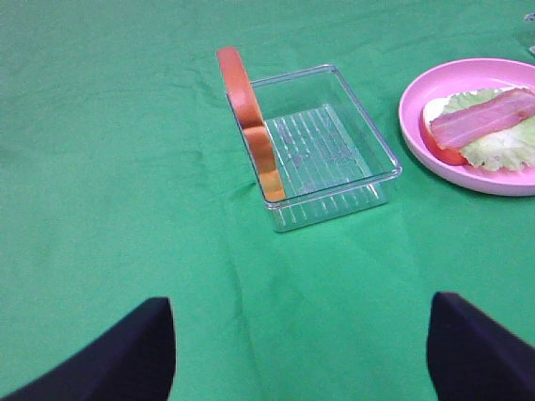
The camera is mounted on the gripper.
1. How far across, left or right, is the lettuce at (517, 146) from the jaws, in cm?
Right by 22.7 centimetres.
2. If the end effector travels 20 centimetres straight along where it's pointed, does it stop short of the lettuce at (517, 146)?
Yes.
